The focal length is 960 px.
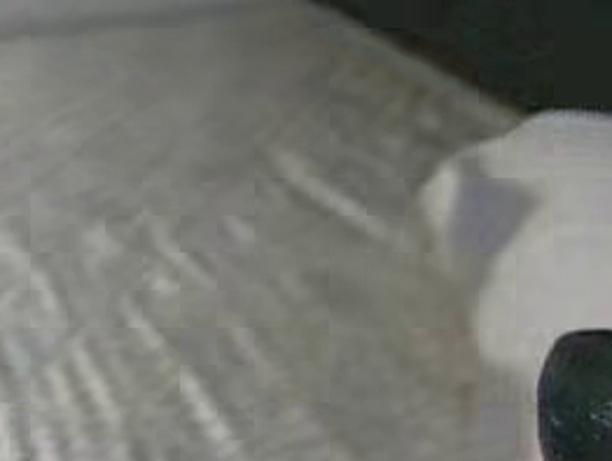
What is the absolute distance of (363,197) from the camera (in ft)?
3.307

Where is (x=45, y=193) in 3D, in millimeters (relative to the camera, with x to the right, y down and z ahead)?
(-272, -39, 973)

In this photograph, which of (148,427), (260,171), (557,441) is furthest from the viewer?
(260,171)

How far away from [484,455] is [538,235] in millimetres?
165

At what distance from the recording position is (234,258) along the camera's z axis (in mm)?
888

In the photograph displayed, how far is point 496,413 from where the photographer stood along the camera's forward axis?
2.002ft

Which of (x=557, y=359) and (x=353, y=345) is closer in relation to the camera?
(x=557, y=359)

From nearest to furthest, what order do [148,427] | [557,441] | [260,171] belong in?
[557,441] < [148,427] < [260,171]

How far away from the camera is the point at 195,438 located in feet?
2.187

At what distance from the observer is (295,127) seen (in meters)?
1.154

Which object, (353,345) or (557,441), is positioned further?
(353,345)

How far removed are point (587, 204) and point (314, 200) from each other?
13.87 inches

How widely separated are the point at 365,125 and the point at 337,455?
0.582 meters

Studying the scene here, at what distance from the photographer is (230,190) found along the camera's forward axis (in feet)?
3.297

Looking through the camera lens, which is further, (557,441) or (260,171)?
(260,171)

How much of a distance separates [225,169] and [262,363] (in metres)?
0.343

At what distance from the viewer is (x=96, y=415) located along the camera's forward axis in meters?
0.680

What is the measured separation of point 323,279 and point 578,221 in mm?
257

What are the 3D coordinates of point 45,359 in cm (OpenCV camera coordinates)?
(-20.7, 10.2, 73.4)

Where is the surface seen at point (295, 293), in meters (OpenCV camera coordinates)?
(-0.011, 0.056, 0.844)

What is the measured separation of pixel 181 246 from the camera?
898mm

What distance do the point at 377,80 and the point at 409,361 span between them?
604 millimetres

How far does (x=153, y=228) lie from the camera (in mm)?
925
